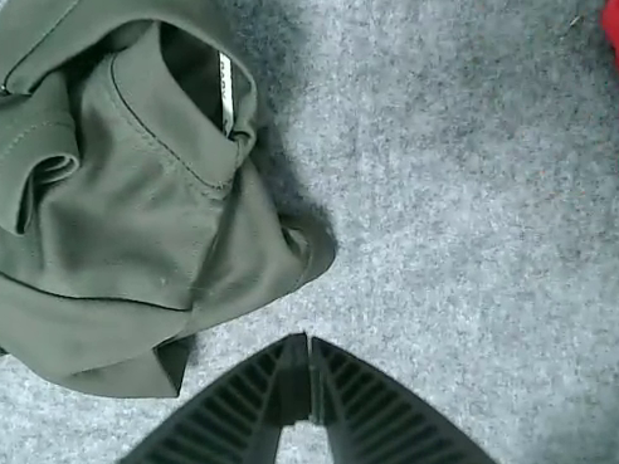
How far into the scene is the point at (618, 208), counting from the camera? ~21.5cm.
How much distance separates the camera from the point at (429, 309)? ~23.3cm.
Is it the point at (414, 96) or the point at (194, 172) that's closer to the camera? The point at (194, 172).
40cm: is the point at (82, 259) farther than that from the camera? No.
From the camera, how far is the point at (39, 336)? ~20.4cm.
How long would a straight line from the point at (429, 309) to the point at (82, 259) be? ~13.3cm.
